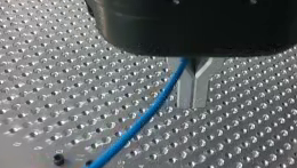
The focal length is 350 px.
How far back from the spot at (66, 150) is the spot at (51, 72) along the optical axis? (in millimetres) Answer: 77
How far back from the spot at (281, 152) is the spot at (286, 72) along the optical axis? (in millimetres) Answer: 111
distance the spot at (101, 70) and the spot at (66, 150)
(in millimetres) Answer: 125
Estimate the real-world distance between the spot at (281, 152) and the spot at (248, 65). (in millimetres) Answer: 150
